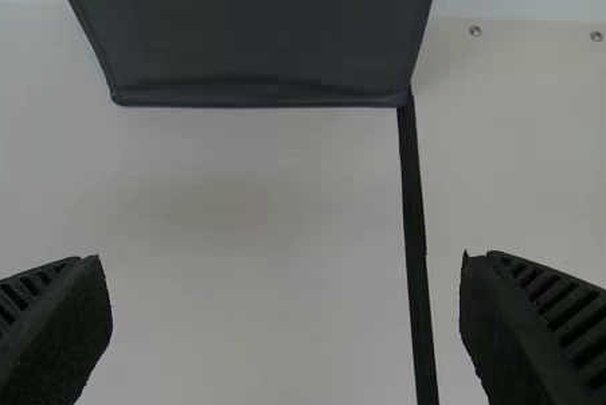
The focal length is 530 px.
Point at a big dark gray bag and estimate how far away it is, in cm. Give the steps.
Location: (203, 7)
Edges: (74, 9), (427, 9)
Apparent size = 427 - 74 = 353 px
Real size ≈ 28.5 cm
Depth = focal length * real size / apparent size = 530 * 28.5 / 353 = 42.8 cm
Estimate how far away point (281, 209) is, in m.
0.484
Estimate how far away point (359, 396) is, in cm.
41.8
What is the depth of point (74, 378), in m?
0.098
